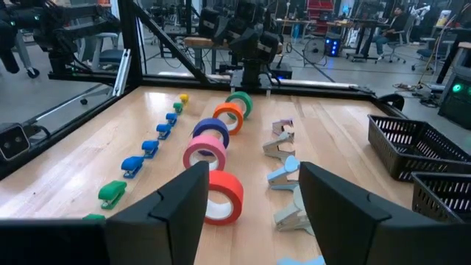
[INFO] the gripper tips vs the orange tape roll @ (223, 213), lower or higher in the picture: Higher.
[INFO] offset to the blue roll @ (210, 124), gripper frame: 5.0 cm to the left / 6.7 cm down / 26.9 cm forward.
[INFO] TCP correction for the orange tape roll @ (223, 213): 2.4 cm to the left / 13.2 cm down.
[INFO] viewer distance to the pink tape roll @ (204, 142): 32.7 cm.
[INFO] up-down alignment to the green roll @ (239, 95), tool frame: 5.2 cm down.
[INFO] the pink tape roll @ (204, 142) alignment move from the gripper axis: 5.1 cm to the left / 7.2 cm down.
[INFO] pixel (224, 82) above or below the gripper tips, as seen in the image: Above.
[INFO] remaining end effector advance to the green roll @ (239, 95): 42.5 cm.
